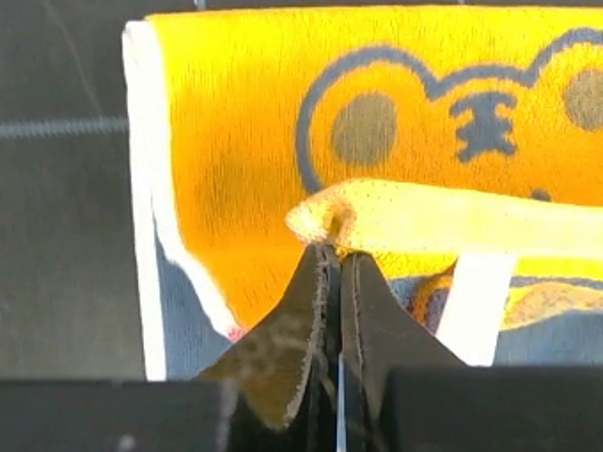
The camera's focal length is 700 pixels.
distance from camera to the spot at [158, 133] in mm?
224 mm
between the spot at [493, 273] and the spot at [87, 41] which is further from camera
The spot at [87, 41]
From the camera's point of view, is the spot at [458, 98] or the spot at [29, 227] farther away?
The spot at [458, 98]
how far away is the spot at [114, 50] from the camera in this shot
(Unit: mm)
231 mm
